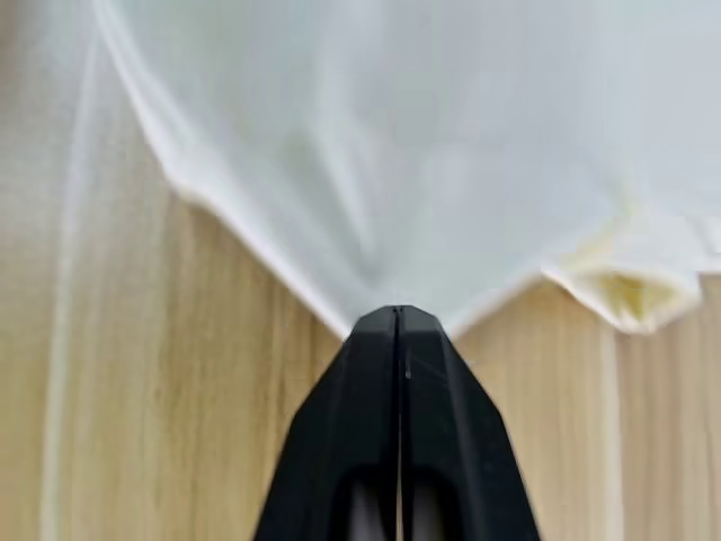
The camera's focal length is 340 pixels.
How far is pixel (106,345) from where the picture was taken? [centimeters]

10.0 centimetres

Measure the straight-line distance from pixel (196,298) to pixel (106,345). [centimeters]

2.8 centimetres

Tell me whether pixel (694,380) is closer to the camera than pixel (135,422). Yes or no?

no

Which has more distance from the camera: pixel (87,478) or pixel (610,355)?

pixel (610,355)

Need depth of pixel (196,298) from the camera. [centimeters]

10.8 centimetres

What's the length of the vector from pixel (87,478) to pixel (610,355)? [centimeters]

20.2 centimetres

Can you tell how far pixel (247,423) is from the camera? [centimeters]

11.0 centimetres

